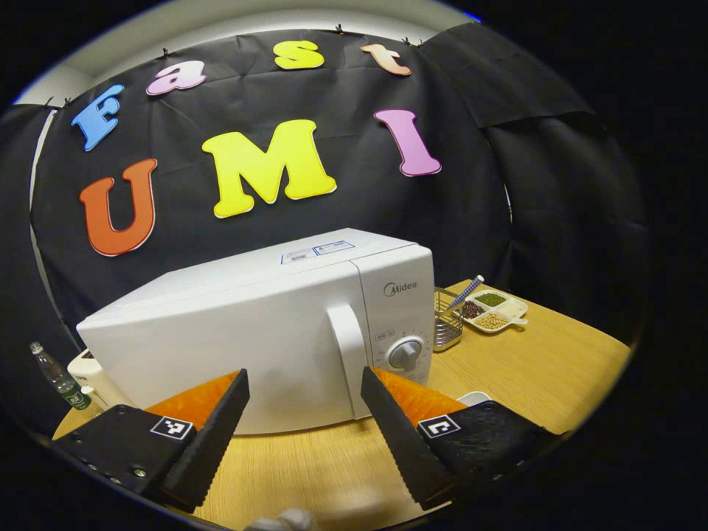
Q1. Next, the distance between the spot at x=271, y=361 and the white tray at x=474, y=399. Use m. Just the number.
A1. 0.253

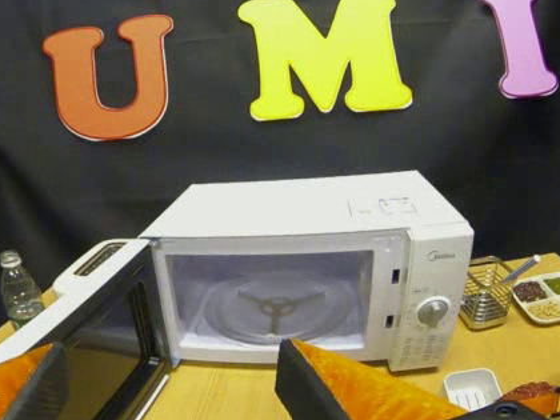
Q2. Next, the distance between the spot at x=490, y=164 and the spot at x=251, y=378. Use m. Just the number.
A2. 0.688

